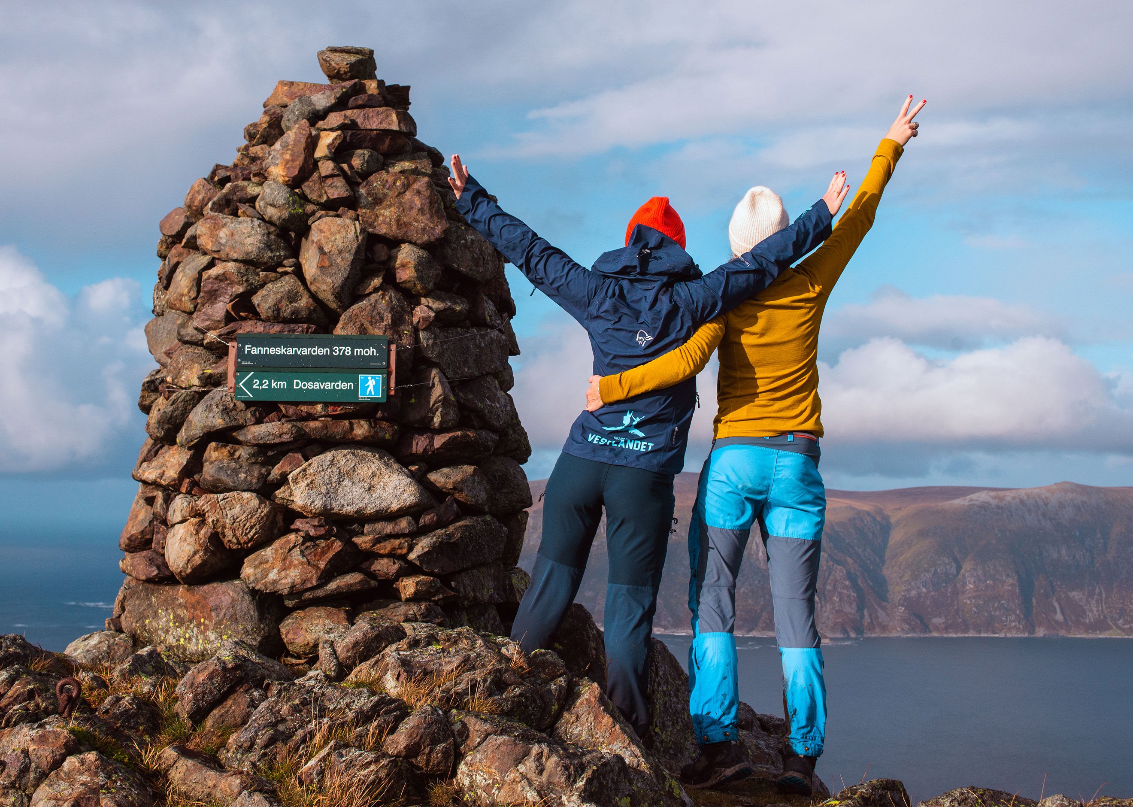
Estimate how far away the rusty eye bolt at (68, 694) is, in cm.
575.0
